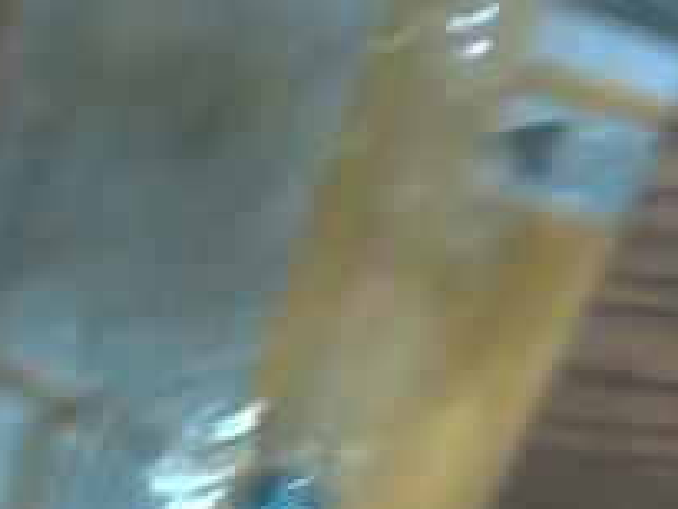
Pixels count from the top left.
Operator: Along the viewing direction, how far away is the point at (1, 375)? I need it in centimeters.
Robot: 12.6 cm
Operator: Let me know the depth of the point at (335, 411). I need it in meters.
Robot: 0.128 m
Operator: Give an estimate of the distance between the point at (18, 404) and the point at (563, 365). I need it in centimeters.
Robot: 8.3 cm
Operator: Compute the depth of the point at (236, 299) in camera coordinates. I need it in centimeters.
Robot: 12.3 cm
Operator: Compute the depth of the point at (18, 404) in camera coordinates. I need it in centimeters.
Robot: 12.6 cm
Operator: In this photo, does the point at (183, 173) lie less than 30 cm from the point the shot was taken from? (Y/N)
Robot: Y
